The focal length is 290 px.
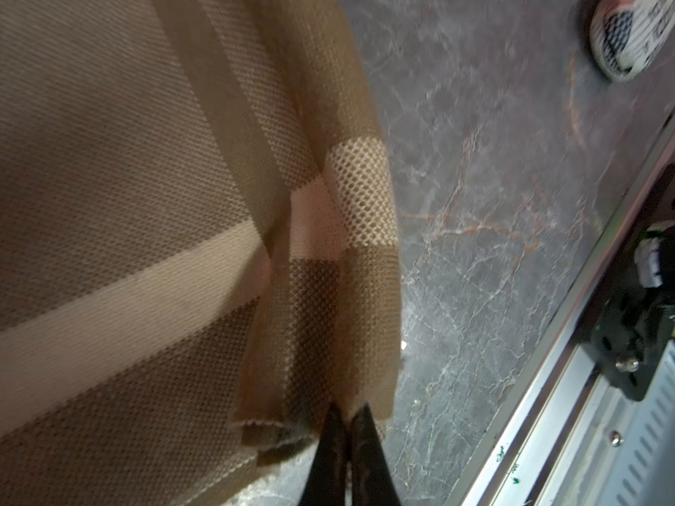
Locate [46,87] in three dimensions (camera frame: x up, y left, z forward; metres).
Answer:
(0.060, 0.111, 0.115)

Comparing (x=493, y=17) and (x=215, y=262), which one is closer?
(x=215, y=262)

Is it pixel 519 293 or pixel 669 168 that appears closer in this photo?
pixel 519 293

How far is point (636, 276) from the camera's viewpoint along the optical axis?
0.704 feet

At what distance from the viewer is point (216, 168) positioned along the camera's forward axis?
0.131 m

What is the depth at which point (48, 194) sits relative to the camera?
11.3 centimetres

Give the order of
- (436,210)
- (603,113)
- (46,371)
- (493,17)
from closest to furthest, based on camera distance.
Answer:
(46,371) → (436,210) → (493,17) → (603,113)

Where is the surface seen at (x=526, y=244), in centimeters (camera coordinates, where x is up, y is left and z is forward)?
(0.6, -13.4, 20.1)

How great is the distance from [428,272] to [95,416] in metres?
0.167

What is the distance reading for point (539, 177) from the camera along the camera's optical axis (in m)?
0.210

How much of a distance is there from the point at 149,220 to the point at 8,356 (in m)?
0.064

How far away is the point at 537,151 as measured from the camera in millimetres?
212

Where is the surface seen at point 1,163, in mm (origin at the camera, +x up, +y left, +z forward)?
(30, 121, 109)

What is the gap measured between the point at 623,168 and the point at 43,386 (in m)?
0.393

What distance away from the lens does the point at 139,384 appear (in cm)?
12.2

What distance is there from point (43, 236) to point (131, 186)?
1.30 inches

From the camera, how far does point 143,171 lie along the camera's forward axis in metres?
0.122

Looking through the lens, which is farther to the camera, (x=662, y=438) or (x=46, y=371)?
(x=662, y=438)

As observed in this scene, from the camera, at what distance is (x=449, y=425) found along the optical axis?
6.75 inches

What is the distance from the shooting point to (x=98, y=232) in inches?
4.60

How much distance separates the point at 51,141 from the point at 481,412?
246 mm

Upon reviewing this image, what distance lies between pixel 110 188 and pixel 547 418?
274 millimetres

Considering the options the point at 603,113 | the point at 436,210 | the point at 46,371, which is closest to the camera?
the point at 46,371
